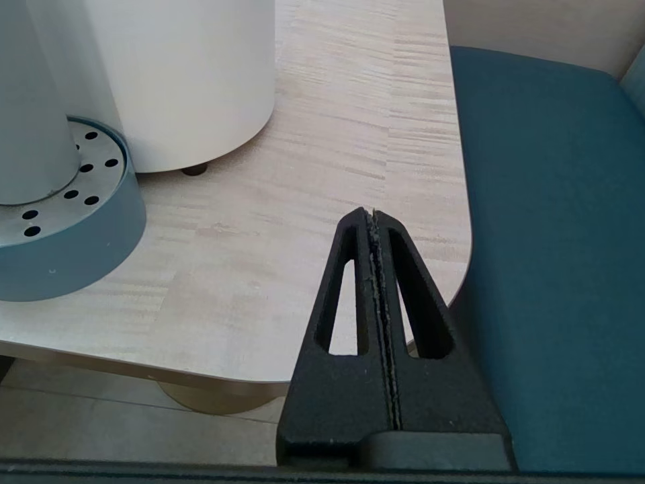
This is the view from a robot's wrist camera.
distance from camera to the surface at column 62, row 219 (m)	0.24
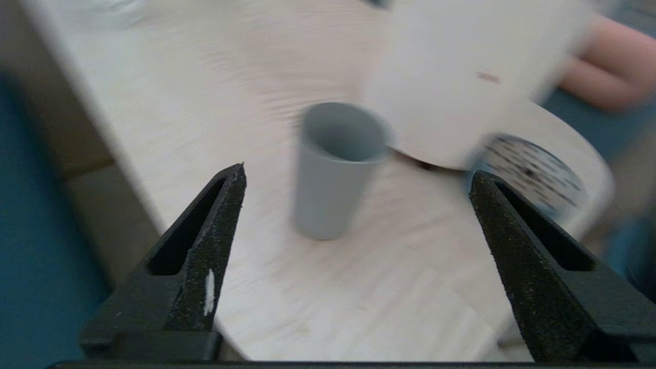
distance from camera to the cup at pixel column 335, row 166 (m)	0.24
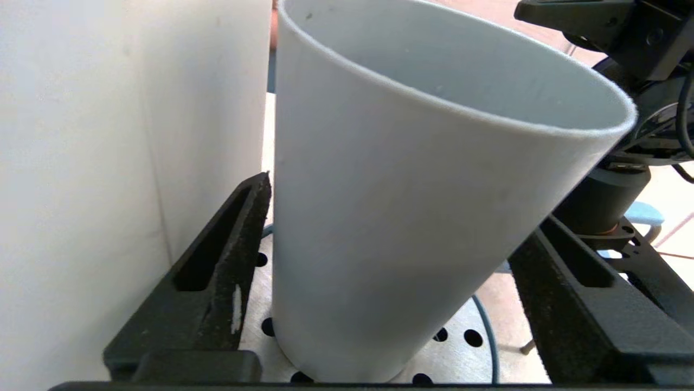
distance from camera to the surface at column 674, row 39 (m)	0.24
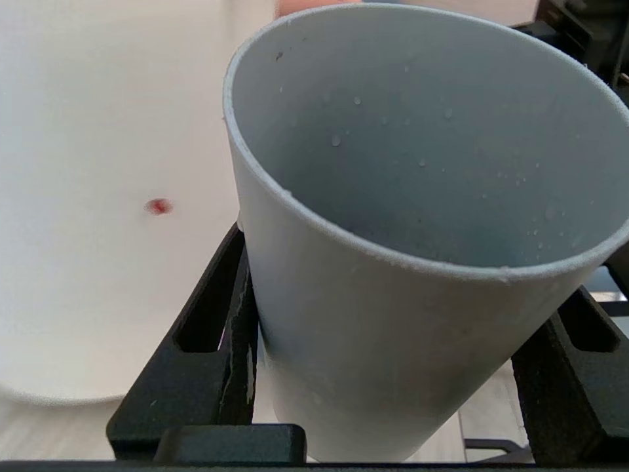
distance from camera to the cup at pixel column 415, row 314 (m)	0.06
